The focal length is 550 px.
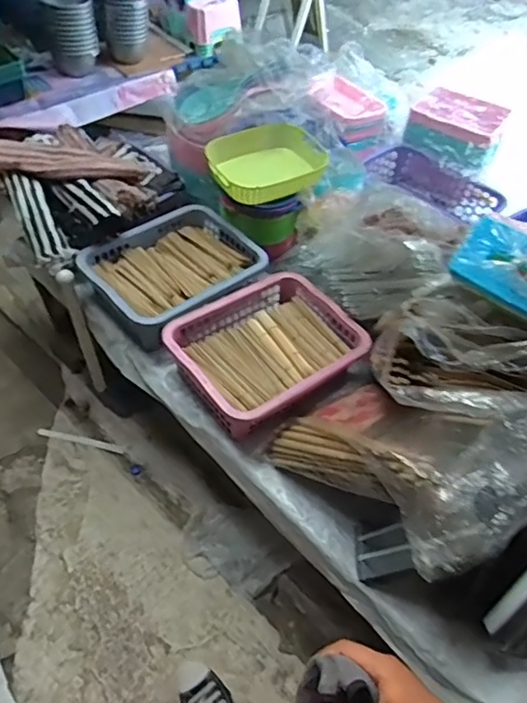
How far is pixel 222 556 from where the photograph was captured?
1.425m

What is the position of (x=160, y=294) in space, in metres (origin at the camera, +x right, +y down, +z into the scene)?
(-0.251, -0.139, 1.328)

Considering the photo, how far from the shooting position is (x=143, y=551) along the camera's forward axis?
1.422 metres

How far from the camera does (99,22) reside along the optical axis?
2.057 metres

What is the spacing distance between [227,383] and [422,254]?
0.494 meters

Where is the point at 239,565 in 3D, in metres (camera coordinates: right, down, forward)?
(-0.063, 0.550, 1.406)

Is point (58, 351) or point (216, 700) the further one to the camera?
point (58, 351)

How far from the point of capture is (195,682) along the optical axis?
1150mm

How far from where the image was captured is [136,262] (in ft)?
4.542

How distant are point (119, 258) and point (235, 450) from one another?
1.908 feet

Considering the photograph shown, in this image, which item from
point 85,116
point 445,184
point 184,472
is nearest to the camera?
point 184,472

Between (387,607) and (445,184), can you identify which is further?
(445,184)

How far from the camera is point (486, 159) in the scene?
1.670 metres

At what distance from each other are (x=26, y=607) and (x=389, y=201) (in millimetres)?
1325

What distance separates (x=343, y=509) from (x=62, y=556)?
0.764 m

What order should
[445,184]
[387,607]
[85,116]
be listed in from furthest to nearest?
[85,116] → [445,184] → [387,607]

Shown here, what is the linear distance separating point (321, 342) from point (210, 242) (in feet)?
1.434

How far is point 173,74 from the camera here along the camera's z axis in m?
2.275

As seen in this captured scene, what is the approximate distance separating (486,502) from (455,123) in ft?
4.424

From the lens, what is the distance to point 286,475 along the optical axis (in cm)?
113.8

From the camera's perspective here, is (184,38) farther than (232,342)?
Yes

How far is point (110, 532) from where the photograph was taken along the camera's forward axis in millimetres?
1450

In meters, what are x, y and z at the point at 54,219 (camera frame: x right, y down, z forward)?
(-0.523, -0.331, 1.369)
